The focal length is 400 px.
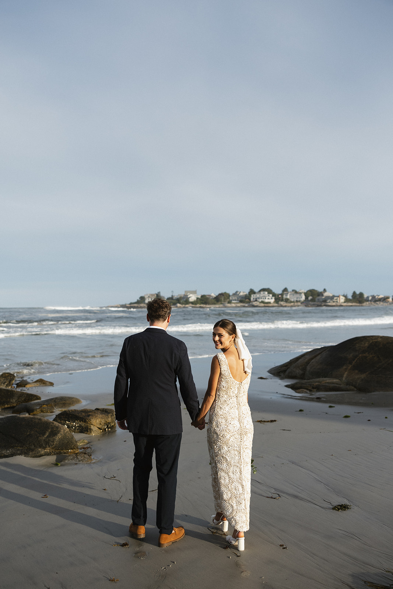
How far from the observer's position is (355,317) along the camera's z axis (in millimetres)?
50219

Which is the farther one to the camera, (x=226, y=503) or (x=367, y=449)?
(x=367, y=449)

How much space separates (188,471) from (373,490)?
2147mm

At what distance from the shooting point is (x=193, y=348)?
2036cm

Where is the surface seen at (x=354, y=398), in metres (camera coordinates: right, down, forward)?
(3.62, 2.39, 9.11)

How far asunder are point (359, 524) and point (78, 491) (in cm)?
295

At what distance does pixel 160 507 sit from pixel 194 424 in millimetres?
738

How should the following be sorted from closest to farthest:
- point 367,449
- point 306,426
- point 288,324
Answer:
1. point 367,449
2. point 306,426
3. point 288,324

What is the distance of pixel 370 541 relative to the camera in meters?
3.33

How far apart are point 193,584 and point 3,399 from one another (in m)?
7.45

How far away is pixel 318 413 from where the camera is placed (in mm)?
7898

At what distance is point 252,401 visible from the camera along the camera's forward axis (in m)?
9.05

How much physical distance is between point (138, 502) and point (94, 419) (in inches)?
148

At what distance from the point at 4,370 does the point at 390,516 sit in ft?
44.6

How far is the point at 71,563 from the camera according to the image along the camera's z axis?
10.2 ft

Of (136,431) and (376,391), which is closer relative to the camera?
(136,431)

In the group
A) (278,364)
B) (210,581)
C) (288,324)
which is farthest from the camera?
(288,324)

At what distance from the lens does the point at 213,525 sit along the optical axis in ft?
12.0

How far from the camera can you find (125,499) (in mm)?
4277

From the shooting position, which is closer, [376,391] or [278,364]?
[376,391]

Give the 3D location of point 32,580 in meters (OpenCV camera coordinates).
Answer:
(-1.20, 2.10, 2.91)

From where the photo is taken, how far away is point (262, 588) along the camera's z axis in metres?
2.76

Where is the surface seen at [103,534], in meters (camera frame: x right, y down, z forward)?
(-0.83, 2.14, 3.53)
